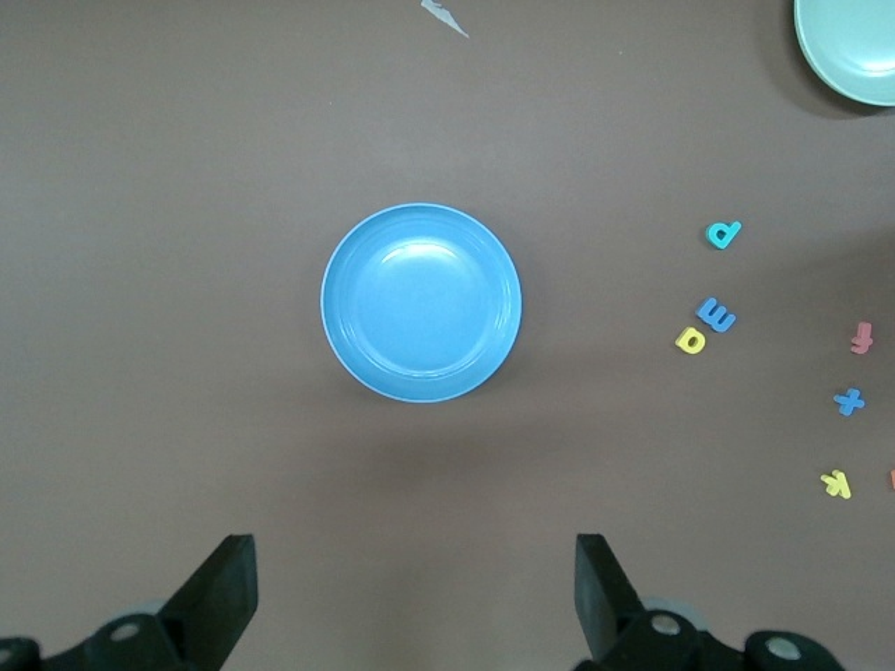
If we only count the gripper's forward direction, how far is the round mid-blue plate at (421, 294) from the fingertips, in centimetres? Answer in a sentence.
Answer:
Along the gripper's pointing direction, the round mid-blue plate at (421, 294) lies ahead of the fingertips by 39.4 cm.
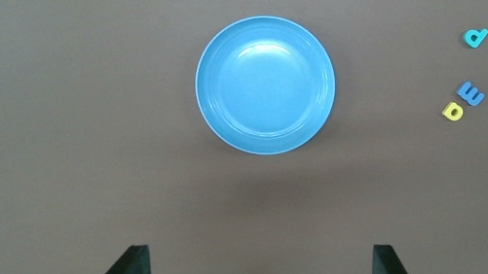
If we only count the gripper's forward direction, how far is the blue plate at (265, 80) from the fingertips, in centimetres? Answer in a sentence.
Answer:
Along the gripper's pointing direction, the blue plate at (265, 80) lies ahead of the fingertips by 39.5 cm.
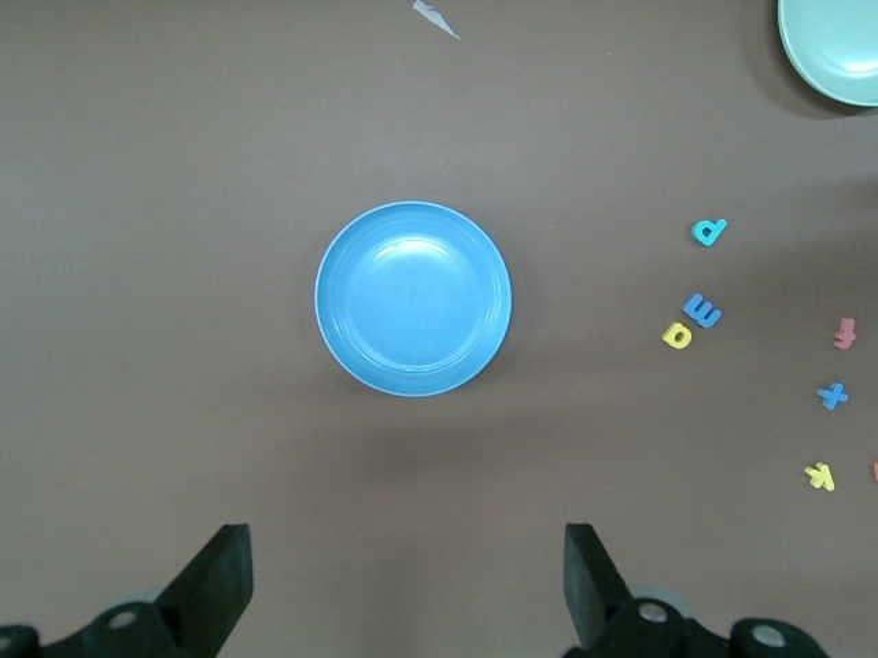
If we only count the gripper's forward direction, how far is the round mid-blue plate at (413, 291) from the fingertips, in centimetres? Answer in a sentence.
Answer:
Along the gripper's pointing direction, the round mid-blue plate at (413, 291) lies ahead of the fingertips by 39.5 cm.
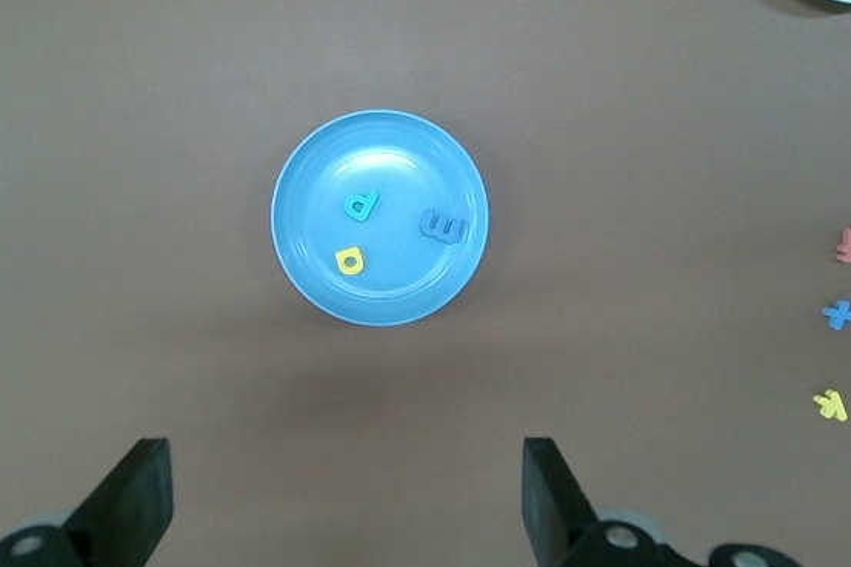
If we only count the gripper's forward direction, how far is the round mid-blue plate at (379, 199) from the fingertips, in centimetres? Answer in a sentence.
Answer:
Along the gripper's pointing direction, the round mid-blue plate at (379, 199) lies ahead of the fingertips by 40.1 cm.
